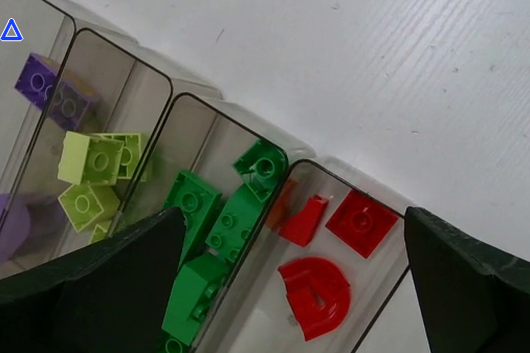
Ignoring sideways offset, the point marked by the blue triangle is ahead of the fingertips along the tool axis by 21 cm.
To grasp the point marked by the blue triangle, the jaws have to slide left.
